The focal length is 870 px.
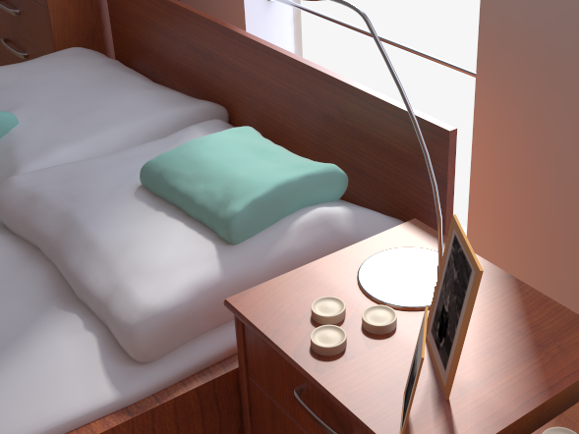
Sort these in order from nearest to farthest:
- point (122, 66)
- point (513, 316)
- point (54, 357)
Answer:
point (513, 316) → point (54, 357) → point (122, 66)

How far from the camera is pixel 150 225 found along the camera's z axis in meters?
1.56

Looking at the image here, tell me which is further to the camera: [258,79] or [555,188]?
[258,79]

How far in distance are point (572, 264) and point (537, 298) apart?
17.7 inches

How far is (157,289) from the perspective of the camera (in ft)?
4.59

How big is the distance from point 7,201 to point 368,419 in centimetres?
95

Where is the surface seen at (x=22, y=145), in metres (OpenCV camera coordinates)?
(-0.57, -0.15, 1.91)

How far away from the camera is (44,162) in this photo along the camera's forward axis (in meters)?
1.85

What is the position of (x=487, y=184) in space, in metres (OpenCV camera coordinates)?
(0.41, -0.07, 1.80)

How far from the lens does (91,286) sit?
1461mm

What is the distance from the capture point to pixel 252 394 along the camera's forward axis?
137 centimetres

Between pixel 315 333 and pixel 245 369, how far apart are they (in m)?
0.20

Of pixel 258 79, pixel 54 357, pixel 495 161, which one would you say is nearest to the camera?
pixel 54 357

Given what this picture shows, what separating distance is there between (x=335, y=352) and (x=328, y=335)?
0.03 metres

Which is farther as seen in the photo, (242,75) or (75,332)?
(242,75)

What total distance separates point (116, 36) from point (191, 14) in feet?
1.70

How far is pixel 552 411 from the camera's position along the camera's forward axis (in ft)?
3.61

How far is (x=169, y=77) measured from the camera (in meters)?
2.35

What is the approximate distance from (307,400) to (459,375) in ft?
0.72

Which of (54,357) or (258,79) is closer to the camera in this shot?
(54,357)

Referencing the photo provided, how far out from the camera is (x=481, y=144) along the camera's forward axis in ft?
5.83

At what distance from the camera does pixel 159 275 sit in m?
1.43

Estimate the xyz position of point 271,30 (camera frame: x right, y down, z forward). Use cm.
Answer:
(-5, -53, 248)
